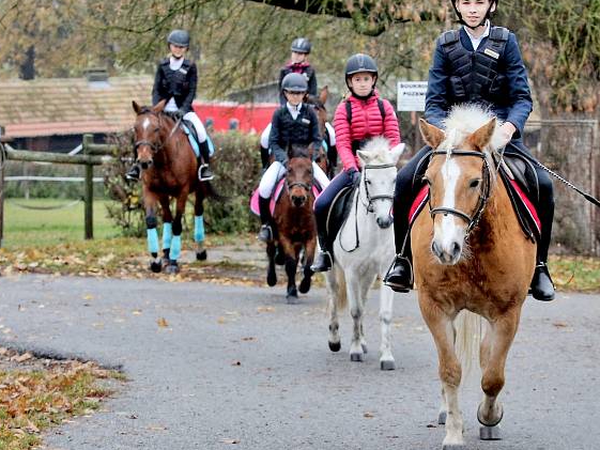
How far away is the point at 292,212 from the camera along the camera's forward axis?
15363 millimetres

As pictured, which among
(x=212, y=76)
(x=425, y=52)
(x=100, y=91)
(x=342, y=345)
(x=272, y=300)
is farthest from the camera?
(x=100, y=91)

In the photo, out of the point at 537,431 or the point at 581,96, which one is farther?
the point at 581,96

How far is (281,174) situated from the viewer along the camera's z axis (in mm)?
15700

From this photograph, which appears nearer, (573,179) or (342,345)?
(342,345)

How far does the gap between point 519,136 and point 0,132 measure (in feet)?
51.6

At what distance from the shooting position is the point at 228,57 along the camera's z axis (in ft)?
81.8

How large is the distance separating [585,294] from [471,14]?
9169mm

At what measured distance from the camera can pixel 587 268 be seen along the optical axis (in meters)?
20.3

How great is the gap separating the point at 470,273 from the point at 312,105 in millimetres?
8298

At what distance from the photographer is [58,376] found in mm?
10593

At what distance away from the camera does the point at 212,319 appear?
1439cm

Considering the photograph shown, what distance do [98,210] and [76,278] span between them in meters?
23.8

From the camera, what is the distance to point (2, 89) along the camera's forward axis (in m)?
58.7

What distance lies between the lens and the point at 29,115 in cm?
5782

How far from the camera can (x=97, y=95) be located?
201 ft

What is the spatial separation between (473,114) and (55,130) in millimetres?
51034

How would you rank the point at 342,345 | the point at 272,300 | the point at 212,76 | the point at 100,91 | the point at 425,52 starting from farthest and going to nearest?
the point at 100,91
the point at 212,76
the point at 425,52
the point at 272,300
the point at 342,345

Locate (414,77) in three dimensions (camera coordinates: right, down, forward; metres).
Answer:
(2.14, -2.76, 25.73)

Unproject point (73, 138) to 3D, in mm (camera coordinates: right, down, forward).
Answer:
(-9615, -3679, 58854)

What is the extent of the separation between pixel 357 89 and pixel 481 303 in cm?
431

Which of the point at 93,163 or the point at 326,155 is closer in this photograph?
the point at 326,155

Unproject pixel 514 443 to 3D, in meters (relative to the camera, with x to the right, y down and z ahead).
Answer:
(1.29, 1.31, 8.28)
